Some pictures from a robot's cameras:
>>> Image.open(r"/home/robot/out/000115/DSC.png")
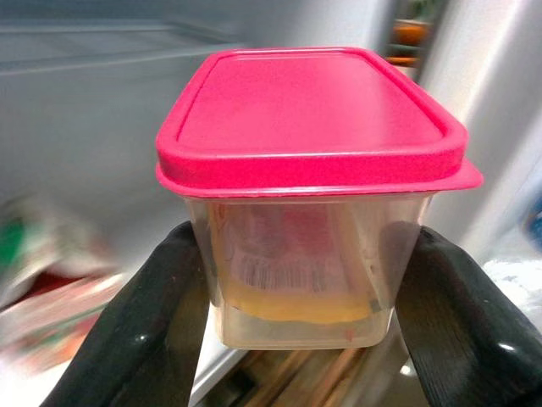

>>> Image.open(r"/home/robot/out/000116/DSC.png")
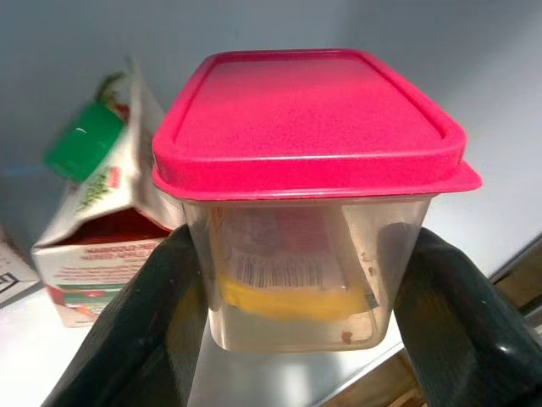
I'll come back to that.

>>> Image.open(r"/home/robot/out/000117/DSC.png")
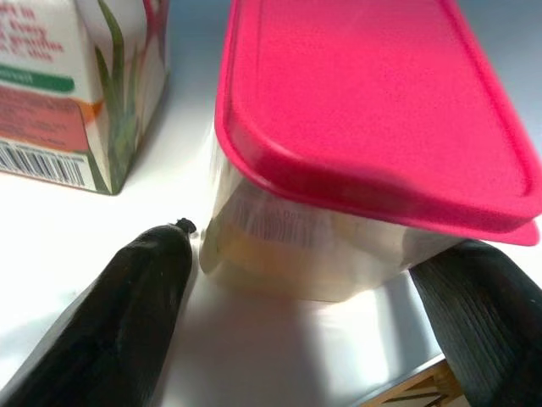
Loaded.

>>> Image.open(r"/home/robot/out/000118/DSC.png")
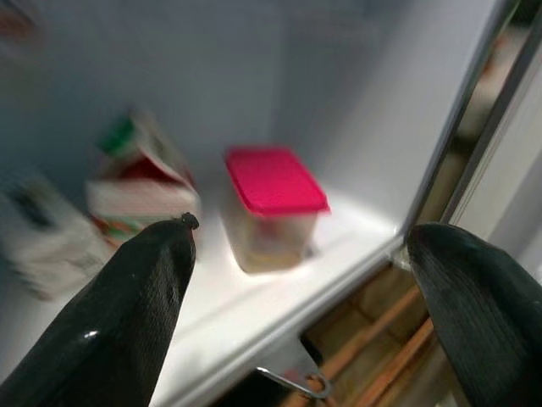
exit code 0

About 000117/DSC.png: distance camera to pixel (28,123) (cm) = 9
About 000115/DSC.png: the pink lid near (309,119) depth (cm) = 8
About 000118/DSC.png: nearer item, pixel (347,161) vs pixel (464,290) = pixel (464,290)
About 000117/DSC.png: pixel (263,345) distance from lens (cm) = 10
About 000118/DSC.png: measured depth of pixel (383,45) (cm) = 30
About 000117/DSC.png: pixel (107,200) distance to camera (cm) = 11
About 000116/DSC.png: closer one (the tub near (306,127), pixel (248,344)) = tub near (306,127)
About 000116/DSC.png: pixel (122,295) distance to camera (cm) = 7
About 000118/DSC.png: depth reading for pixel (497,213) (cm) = 26
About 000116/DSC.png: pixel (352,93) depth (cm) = 9
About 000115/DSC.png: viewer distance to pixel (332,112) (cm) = 8
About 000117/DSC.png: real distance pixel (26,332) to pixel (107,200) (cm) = 4
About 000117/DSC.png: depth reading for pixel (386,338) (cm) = 10
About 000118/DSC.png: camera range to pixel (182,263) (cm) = 9
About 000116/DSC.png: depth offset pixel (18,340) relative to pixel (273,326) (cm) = 5
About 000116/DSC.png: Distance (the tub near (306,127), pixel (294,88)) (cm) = 3
